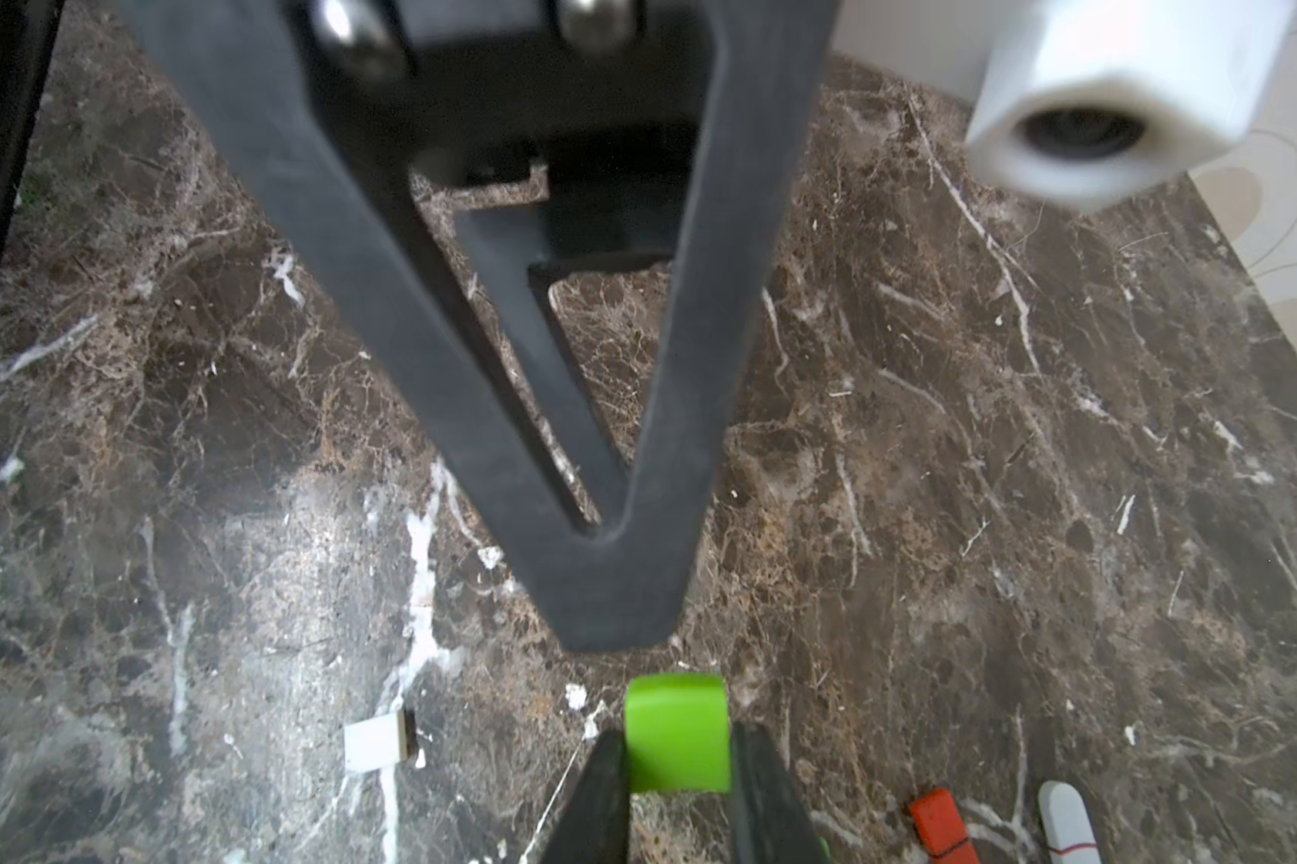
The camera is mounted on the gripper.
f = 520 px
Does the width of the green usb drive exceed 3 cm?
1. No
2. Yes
1
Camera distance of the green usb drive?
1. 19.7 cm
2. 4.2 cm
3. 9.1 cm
3
